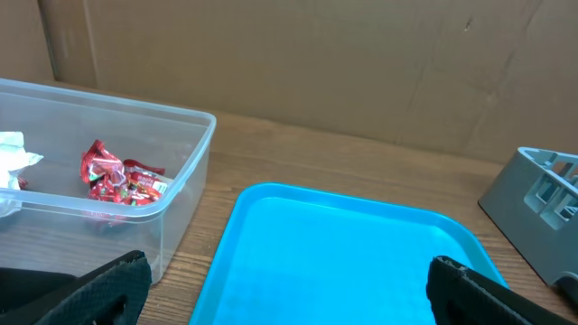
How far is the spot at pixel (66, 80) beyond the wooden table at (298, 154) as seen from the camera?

~4.1 in

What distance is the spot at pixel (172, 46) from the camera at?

~22.1 in

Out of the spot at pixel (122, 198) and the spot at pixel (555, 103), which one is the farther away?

The spot at pixel (555, 103)

